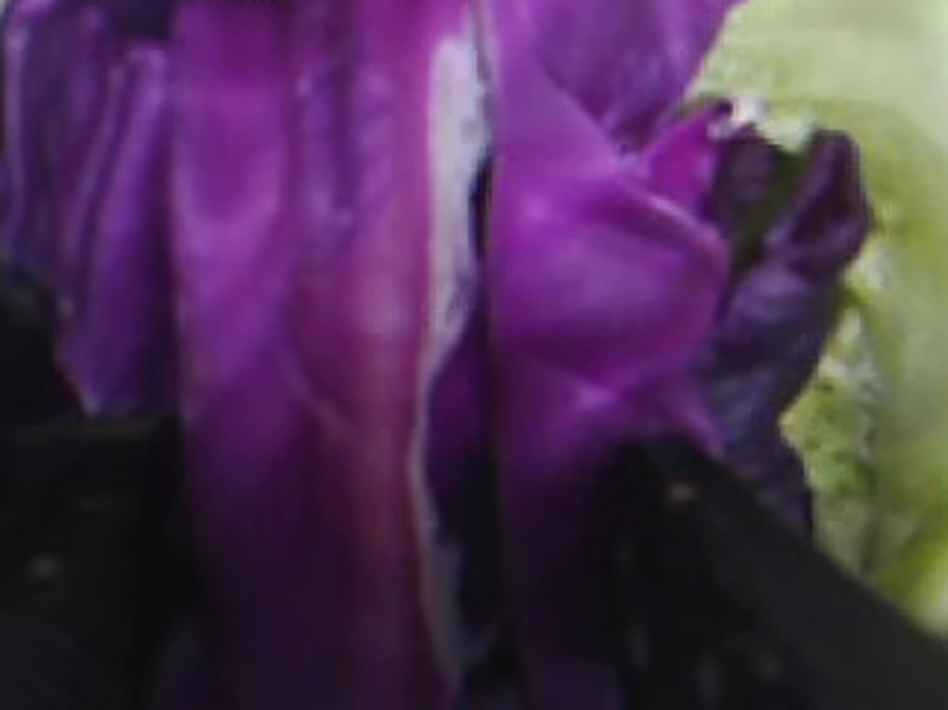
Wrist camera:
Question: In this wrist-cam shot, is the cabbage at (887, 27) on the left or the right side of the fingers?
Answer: Right.

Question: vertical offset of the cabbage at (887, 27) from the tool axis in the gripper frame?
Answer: Up by 42 mm.

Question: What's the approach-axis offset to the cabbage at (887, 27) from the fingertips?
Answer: Approx. 9 mm.

